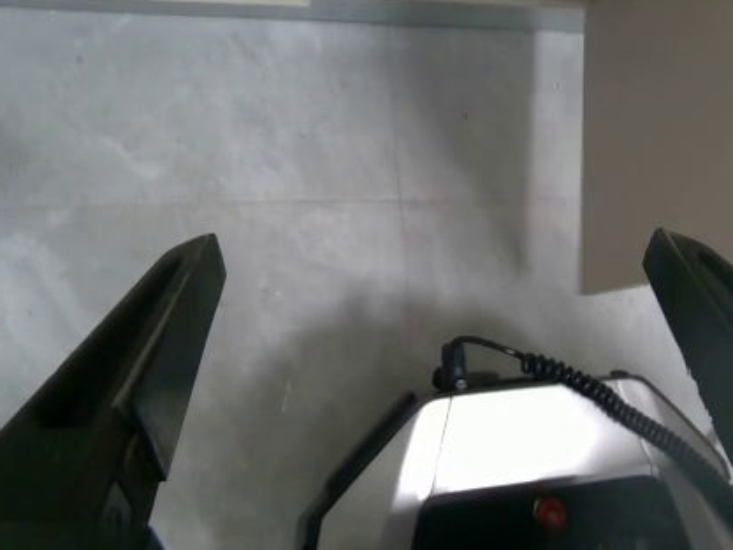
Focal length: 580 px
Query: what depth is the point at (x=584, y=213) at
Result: 74.2 centimetres, roughly.
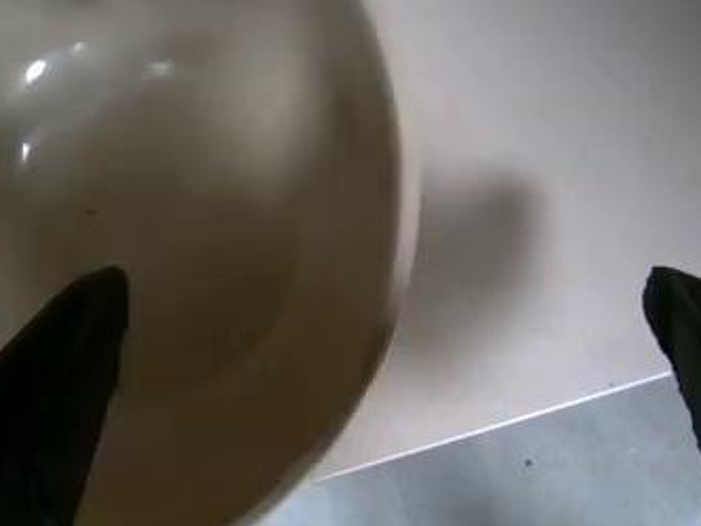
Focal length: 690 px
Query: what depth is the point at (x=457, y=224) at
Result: 18.8 centimetres, roughly.
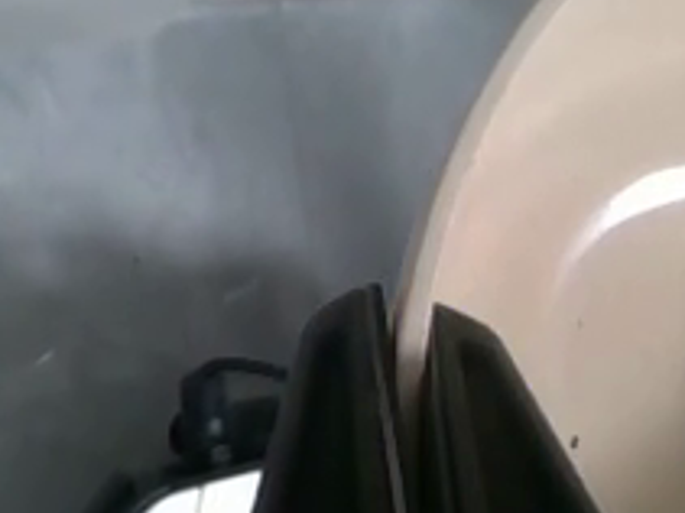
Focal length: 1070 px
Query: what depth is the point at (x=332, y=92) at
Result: 79.9 centimetres, roughly.
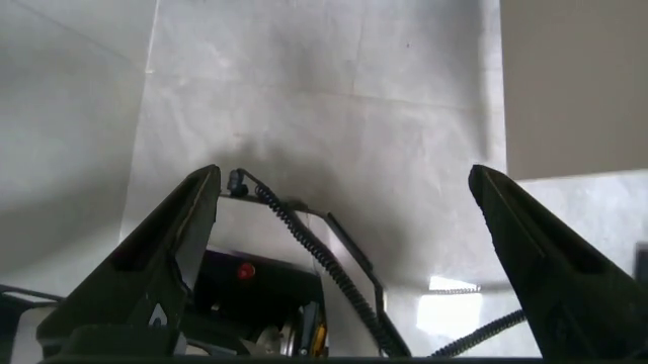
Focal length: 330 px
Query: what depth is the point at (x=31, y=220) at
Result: 69.0 centimetres, roughly.
